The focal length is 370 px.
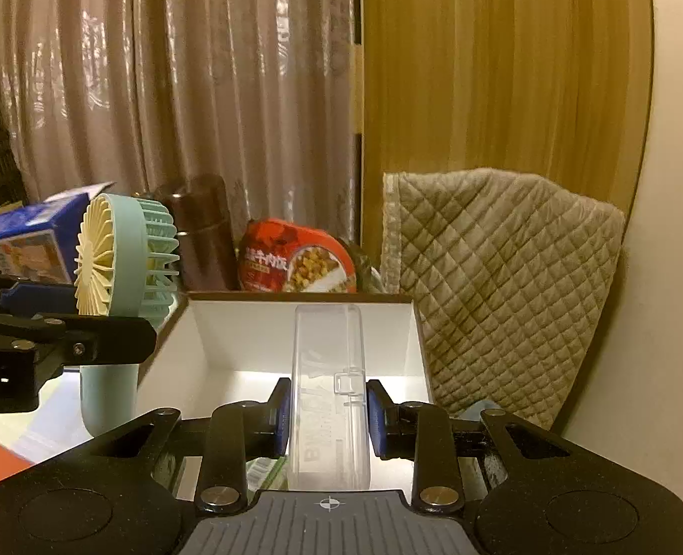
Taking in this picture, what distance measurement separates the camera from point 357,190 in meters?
1.376

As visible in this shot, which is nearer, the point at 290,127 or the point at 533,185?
the point at 533,185

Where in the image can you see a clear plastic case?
(330, 393)

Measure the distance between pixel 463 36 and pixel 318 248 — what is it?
1.223 feet

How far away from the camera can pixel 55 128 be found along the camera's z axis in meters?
1.278

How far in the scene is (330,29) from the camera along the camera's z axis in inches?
44.87

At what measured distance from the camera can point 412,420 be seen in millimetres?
94

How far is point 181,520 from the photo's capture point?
4.7cm

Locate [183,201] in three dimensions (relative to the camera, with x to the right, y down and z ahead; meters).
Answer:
(-0.214, -0.106, 0.471)

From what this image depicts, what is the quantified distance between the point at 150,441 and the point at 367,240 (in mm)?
551

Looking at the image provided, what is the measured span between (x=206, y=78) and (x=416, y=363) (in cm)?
138.8

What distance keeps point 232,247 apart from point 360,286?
0.206 metres

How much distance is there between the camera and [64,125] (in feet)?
4.175

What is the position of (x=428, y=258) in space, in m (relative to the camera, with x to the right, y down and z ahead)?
(0.129, -0.029, 0.549)

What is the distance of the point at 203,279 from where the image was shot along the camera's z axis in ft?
1.726

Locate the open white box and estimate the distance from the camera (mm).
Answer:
(240,337), 409 mm

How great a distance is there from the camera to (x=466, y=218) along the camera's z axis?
51.9 centimetres

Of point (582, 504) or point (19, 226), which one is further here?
point (19, 226)

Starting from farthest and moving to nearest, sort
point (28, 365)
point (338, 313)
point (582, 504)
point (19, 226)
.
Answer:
point (19, 226), point (338, 313), point (28, 365), point (582, 504)
